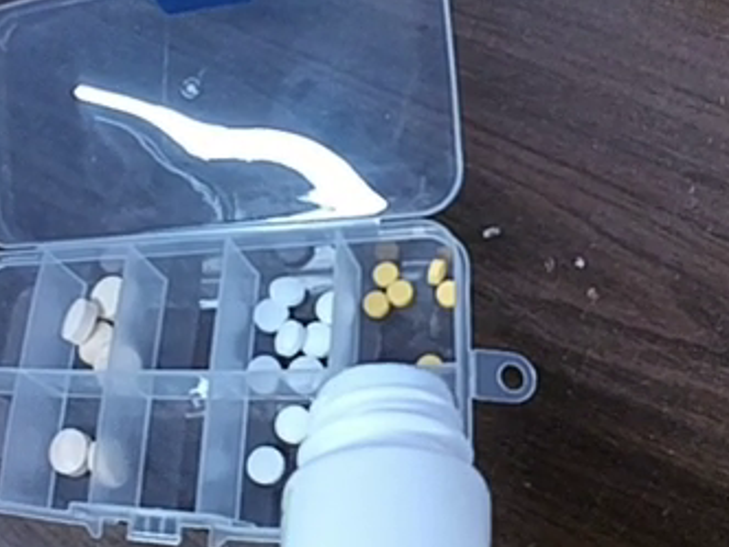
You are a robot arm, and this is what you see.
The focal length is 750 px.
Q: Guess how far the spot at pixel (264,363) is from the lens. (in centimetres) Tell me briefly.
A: Looking through the camera, the spot at pixel (264,363) is about 16.5cm away.
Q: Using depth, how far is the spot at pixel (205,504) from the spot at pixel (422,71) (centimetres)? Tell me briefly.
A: The distance separating the spot at pixel (205,504) and the spot at pixel (422,71) is roughly 10.2cm.
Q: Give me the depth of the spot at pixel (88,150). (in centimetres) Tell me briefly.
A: Relative to the camera, the spot at pixel (88,150) sits at a depth of 18.2cm.
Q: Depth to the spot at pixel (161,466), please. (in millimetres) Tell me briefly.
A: The camera is separated from the spot at pixel (161,466) by 150mm.
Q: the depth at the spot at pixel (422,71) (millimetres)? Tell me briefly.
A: The distance from the camera to the spot at pixel (422,71) is 158mm.
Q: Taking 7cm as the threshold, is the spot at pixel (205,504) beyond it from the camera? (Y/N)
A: Y.
